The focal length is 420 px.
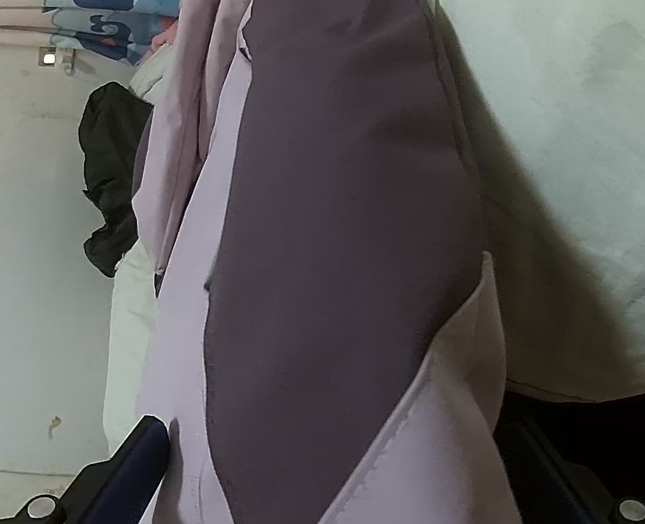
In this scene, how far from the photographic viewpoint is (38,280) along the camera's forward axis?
1128mm

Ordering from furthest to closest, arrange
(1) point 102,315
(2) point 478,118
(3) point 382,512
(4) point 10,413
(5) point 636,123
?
(1) point 102,315 > (4) point 10,413 > (2) point 478,118 > (5) point 636,123 > (3) point 382,512

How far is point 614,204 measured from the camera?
0.297 ft

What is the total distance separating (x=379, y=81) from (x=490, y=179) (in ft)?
0.163

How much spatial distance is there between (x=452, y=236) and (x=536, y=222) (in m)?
0.057

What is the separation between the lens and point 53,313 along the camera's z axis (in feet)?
3.625

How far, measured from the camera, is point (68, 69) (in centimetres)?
127.8

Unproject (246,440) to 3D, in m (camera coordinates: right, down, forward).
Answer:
(-0.015, 0.034, 0.074)

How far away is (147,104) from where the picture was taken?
1.057 metres

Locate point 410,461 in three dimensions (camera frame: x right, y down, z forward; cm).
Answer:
(1.4, 3.1, 5.8)

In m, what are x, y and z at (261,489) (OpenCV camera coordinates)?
(-0.012, 0.042, 0.069)

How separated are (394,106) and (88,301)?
4.390 feet

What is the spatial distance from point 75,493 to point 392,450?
7.0 centimetres

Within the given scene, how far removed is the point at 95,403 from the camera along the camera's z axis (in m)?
1.041

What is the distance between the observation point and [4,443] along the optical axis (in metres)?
0.835

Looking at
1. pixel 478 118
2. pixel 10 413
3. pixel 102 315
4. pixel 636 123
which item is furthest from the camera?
pixel 102 315

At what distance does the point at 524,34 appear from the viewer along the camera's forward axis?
9.3cm

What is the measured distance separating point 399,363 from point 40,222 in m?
1.535

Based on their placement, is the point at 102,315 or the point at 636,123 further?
the point at 102,315

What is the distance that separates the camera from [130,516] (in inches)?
3.11

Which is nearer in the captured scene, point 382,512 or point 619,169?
point 382,512

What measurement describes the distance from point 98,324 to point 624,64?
135.6cm
